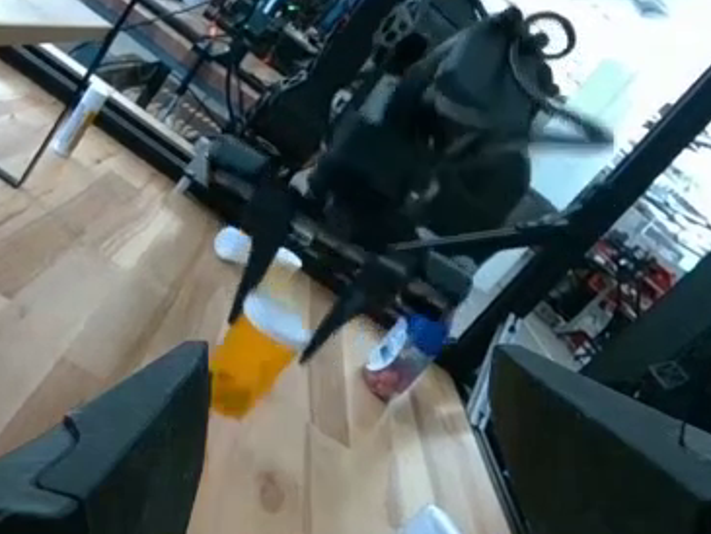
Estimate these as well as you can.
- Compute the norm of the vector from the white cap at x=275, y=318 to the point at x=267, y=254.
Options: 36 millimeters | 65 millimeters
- 65 millimeters
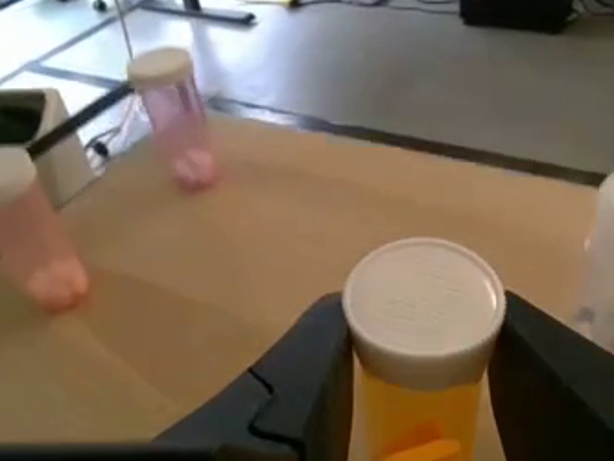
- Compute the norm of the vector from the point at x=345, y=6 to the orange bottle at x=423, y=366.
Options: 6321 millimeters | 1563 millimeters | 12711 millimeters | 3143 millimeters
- 3143 millimeters
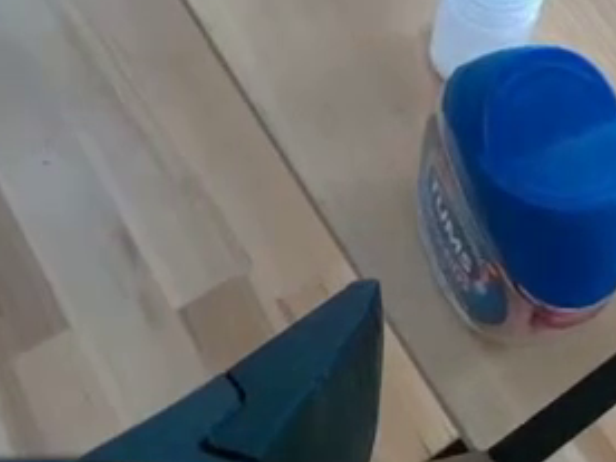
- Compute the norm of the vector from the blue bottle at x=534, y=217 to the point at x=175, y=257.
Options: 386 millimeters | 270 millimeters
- 270 millimeters
